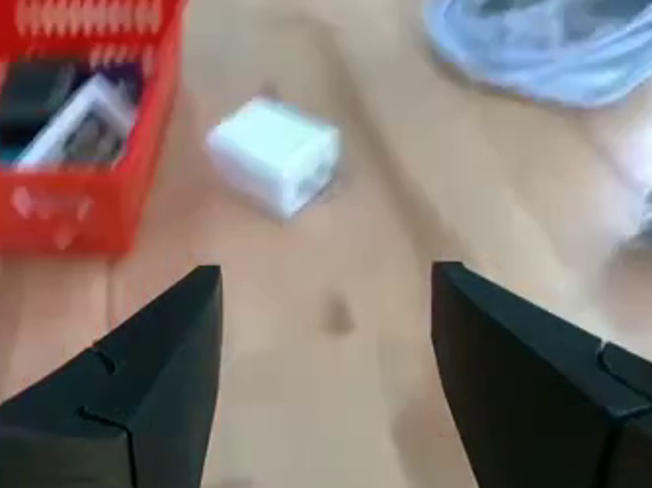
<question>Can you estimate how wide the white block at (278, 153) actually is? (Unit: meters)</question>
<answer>0.053 m wide.</answer>
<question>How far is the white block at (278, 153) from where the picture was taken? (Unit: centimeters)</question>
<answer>Estimated at 26.2 cm.</answer>
